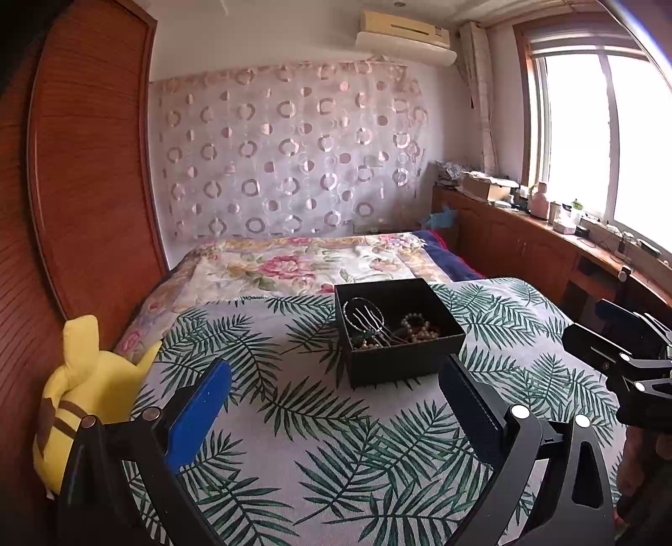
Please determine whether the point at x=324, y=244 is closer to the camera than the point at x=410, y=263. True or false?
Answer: False
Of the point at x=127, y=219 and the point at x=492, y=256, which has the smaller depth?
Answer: point at x=127, y=219
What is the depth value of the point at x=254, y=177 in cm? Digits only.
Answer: 187
